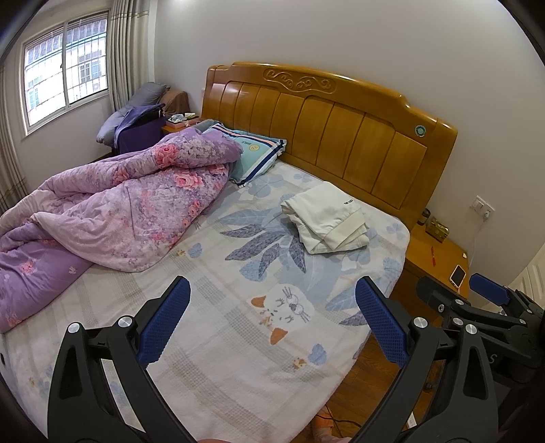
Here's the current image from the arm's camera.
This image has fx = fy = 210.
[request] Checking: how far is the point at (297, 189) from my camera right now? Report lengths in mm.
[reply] 1000
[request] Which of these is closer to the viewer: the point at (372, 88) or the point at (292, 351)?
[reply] point at (292, 351)
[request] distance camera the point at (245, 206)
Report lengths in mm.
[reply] 894
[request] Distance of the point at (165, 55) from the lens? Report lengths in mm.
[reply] 1735
